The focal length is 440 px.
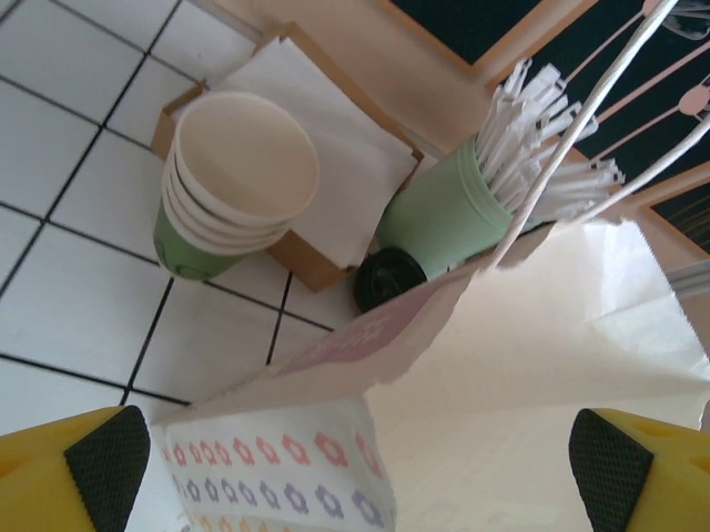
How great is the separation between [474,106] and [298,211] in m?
0.416

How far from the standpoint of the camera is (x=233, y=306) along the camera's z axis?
0.385 metres

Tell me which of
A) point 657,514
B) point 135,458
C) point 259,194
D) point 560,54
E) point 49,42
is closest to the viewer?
point 657,514

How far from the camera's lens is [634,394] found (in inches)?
8.97

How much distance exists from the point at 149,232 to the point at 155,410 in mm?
145

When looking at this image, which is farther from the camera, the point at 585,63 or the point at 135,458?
the point at 585,63

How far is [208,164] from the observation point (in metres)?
0.252

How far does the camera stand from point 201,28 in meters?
0.470

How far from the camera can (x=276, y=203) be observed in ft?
0.881

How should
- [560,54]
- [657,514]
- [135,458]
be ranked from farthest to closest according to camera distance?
[560,54] → [135,458] → [657,514]

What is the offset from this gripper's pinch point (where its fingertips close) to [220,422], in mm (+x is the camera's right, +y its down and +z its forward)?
(-63, 37, 108)

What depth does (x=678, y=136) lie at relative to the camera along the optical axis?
572 mm

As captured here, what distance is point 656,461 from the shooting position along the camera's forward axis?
0.069m

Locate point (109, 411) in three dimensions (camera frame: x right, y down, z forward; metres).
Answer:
(-0.049, 0.029, 0.087)

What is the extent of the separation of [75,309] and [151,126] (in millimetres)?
181

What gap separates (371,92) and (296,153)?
0.345m

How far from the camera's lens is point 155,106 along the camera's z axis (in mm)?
409

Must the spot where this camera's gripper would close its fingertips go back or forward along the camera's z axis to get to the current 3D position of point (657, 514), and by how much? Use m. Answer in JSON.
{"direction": "back", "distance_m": 0.024}

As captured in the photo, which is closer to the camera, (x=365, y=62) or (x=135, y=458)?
(x=135, y=458)

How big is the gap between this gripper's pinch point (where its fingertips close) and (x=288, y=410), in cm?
6.4

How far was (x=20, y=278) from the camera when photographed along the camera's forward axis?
1.006ft

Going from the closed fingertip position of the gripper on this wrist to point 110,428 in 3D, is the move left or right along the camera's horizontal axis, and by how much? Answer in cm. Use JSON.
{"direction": "left", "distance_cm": 4.7}

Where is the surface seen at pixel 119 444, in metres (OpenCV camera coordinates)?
(-0.046, 0.035, 0.085)

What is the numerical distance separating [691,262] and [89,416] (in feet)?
3.211

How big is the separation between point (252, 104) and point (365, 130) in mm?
238

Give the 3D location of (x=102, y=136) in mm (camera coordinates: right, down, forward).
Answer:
(-214, -113, 372)

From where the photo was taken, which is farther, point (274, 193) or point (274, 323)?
point (274, 323)
